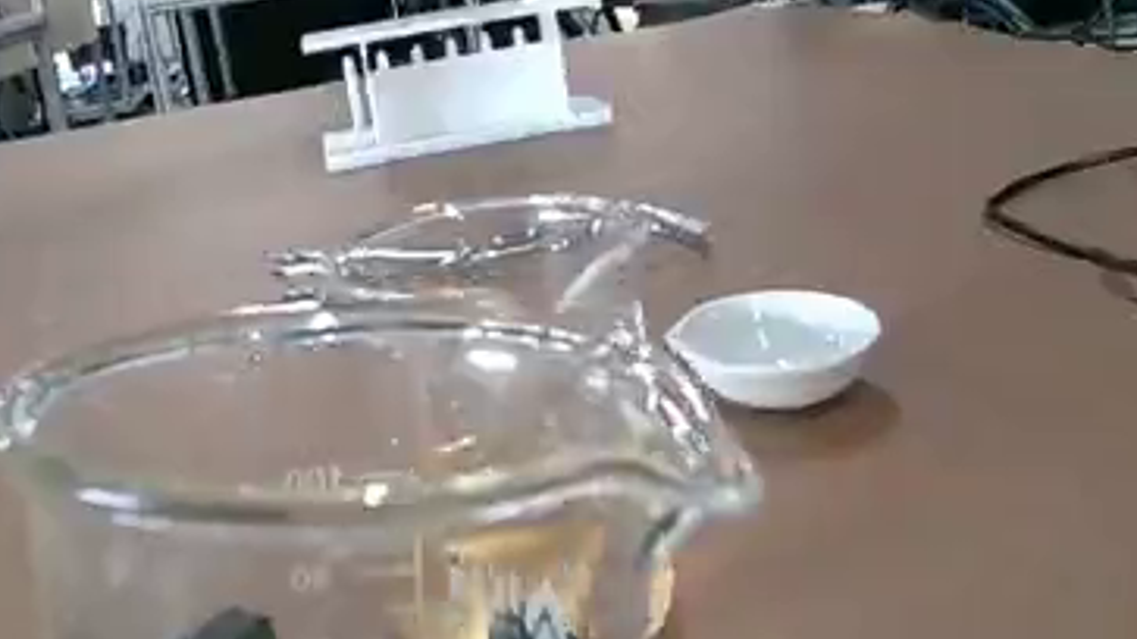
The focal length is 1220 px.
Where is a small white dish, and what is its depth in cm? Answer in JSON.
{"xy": [772, 349], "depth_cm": 40.5}
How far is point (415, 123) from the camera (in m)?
0.91
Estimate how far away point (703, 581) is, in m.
0.31
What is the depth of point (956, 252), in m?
0.52
